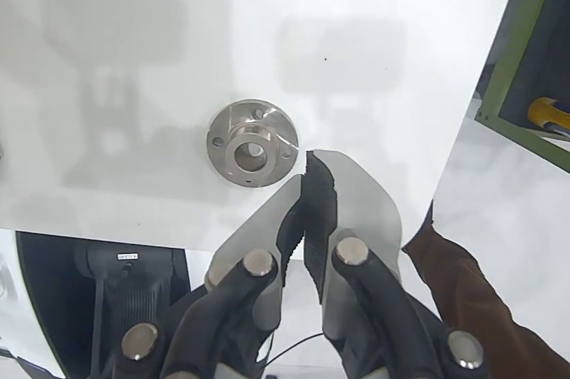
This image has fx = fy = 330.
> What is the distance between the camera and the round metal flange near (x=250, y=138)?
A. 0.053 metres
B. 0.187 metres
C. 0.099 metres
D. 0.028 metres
B. 0.187 metres
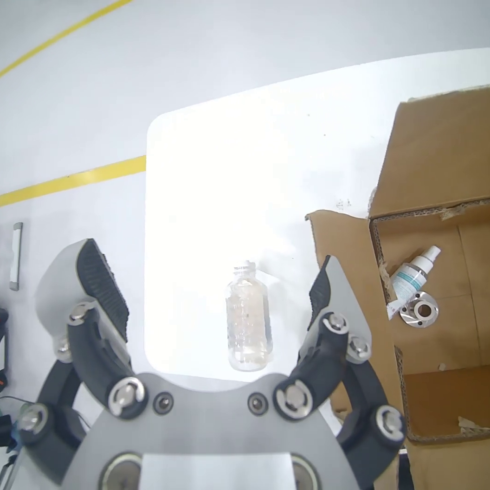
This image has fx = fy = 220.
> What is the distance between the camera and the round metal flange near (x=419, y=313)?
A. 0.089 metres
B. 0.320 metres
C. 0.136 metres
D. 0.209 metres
B. 0.320 metres
